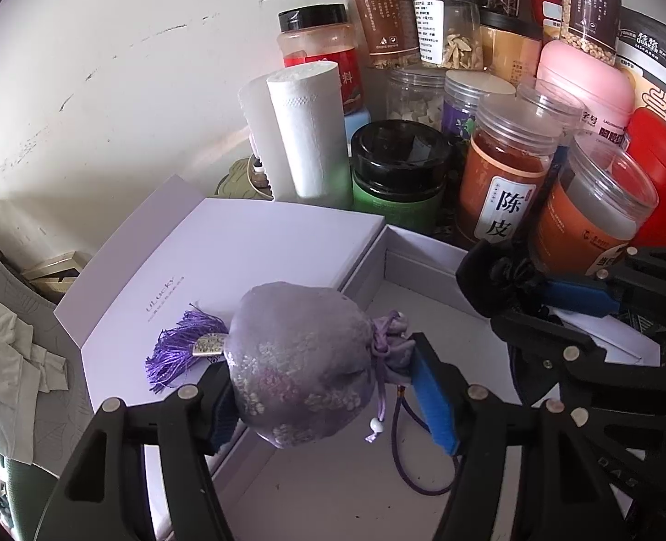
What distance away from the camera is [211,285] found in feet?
0.571

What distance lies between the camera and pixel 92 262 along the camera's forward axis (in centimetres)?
22.0

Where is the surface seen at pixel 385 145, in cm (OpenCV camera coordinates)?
(3.6, -8.6, 17.9)

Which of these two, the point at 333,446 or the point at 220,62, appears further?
the point at 220,62

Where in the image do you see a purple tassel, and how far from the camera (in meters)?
(174, 353), 0.138 meters

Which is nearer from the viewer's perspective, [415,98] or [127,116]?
[415,98]

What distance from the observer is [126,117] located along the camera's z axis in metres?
0.243

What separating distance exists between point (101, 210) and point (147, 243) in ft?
0.763

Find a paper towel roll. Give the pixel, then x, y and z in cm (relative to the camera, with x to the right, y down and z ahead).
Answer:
(307,133), at (-1.7, -9.1, 17.2)

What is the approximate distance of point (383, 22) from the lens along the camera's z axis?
0.540 feet

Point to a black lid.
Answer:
[399,170]

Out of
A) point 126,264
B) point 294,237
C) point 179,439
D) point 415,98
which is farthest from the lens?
point 126,264

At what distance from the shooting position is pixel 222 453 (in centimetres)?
9.8

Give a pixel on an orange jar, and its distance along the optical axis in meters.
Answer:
(504, 179), 0.146 meters

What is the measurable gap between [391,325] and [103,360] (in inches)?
9.01

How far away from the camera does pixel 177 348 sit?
0.459 feet

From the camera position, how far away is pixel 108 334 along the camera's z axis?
0.620ft

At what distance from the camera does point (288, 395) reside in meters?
0.078

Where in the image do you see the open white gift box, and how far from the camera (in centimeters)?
(330, 491), 12.8 centimeters

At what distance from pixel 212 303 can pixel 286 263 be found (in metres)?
0.053

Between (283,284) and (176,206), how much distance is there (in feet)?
0.784

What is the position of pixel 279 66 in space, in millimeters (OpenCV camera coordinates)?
(-56, -212, 234)

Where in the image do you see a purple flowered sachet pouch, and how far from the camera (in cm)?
[302, 367], 8.2 cm
